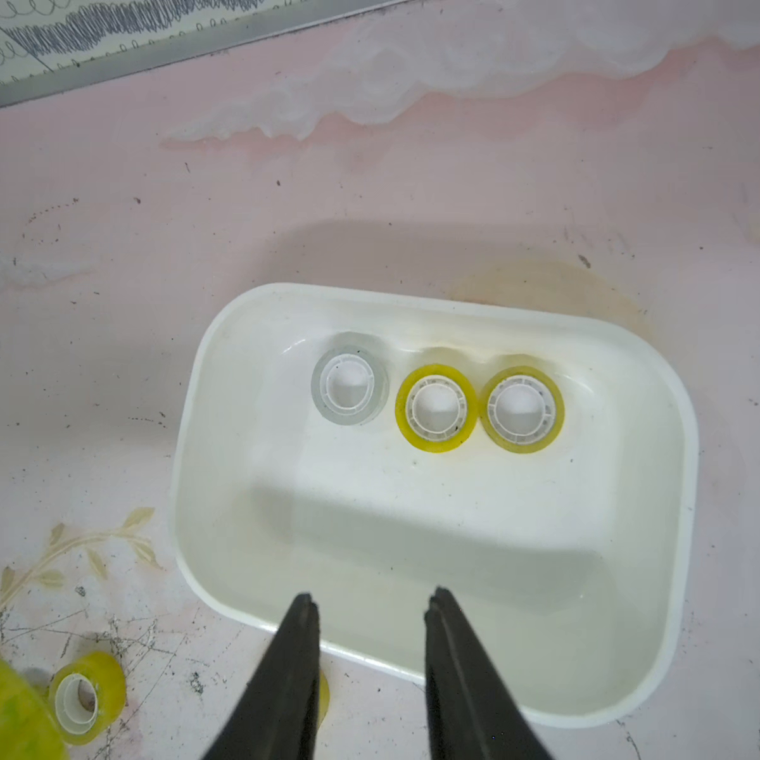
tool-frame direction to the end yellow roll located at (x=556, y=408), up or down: down
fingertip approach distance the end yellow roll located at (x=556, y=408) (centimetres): 14.8
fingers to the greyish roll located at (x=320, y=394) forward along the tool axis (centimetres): 18.4
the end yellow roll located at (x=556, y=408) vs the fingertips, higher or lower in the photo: higher
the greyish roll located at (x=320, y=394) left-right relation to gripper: left
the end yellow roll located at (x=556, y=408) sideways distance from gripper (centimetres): 10.6 right
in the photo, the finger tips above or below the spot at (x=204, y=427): below
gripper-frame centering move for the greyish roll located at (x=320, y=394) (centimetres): 3.3 left, then 5.1 down
